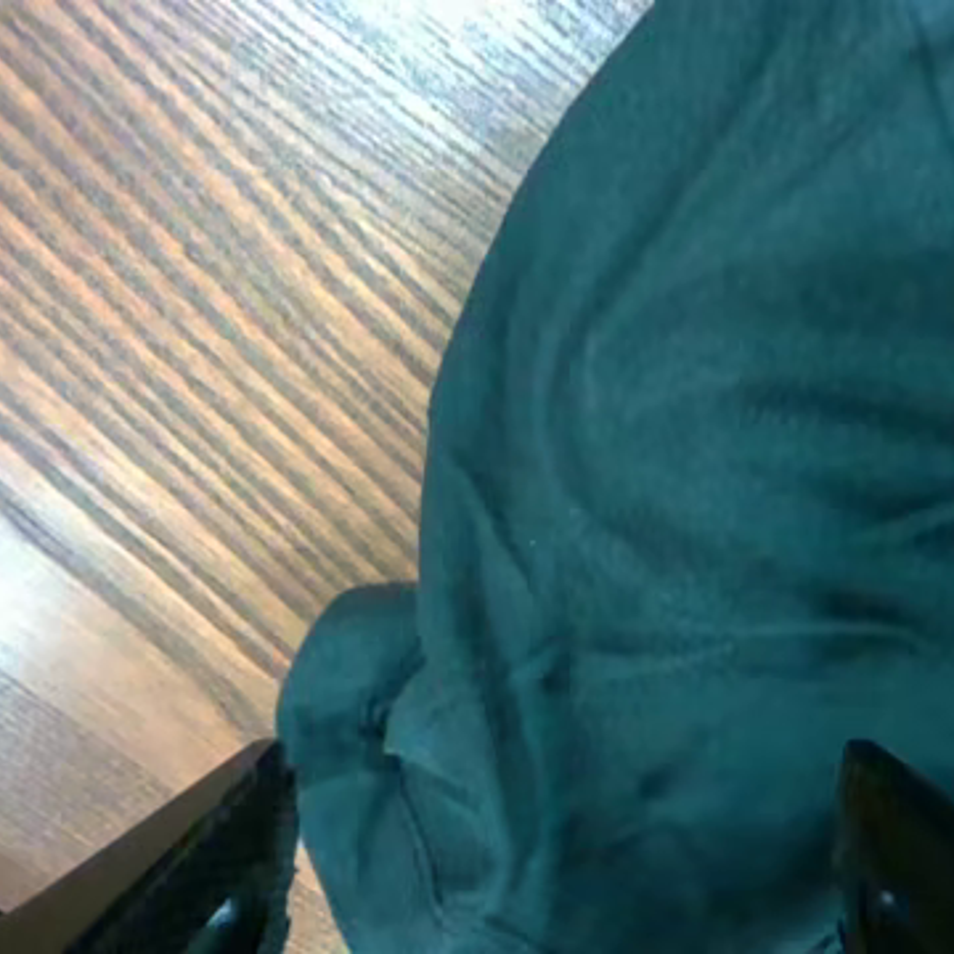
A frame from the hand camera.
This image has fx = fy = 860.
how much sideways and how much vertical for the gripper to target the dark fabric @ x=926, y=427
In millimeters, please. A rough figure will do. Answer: 65 to the right; 13 up
